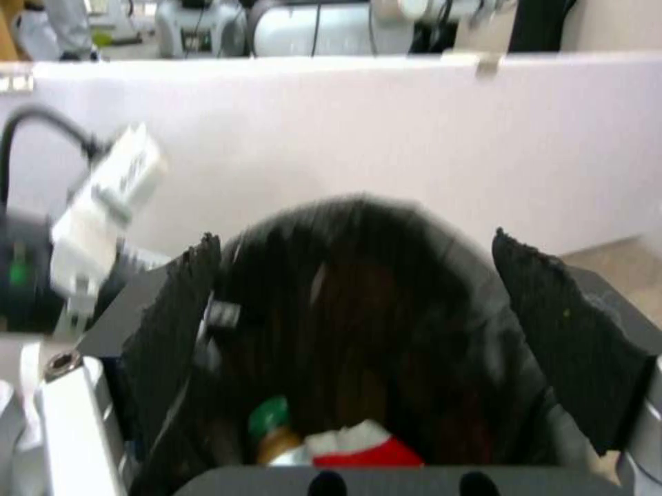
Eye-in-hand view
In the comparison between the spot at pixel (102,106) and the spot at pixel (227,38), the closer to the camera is the spot at pixel (102,106).
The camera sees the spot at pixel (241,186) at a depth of 21.0 inches.
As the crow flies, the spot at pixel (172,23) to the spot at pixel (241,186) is 78.9 inches.
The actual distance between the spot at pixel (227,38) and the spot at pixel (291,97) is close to 77.5 inches.
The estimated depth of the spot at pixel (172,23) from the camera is 81.5 inches.
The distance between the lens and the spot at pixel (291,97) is 19.6 inches.
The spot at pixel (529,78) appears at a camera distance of 24.6 inches.
